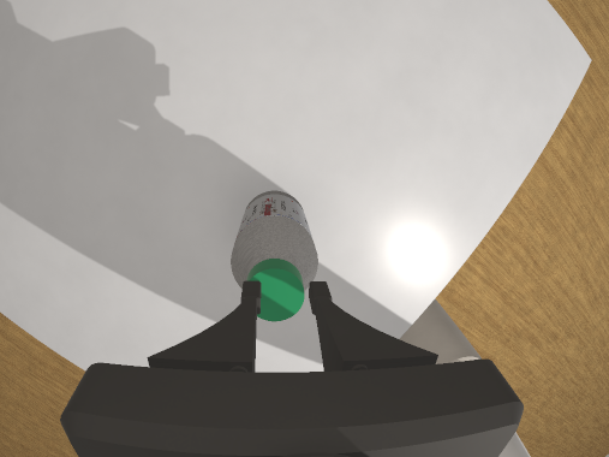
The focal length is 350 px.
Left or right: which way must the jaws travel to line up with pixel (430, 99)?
Pixel (430, 99) lies to the gripper's right.
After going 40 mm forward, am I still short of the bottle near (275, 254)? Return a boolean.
False
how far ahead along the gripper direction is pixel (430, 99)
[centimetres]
Along the tool axis, pixel (430, 99) sits beyond the tool tip by 13.5 cm.
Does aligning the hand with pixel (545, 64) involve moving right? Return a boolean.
True
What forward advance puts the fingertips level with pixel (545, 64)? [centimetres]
Along the gripper's pointing direction, pixel (545, 64) lies ahead of the fingertips by 13.4 cm.
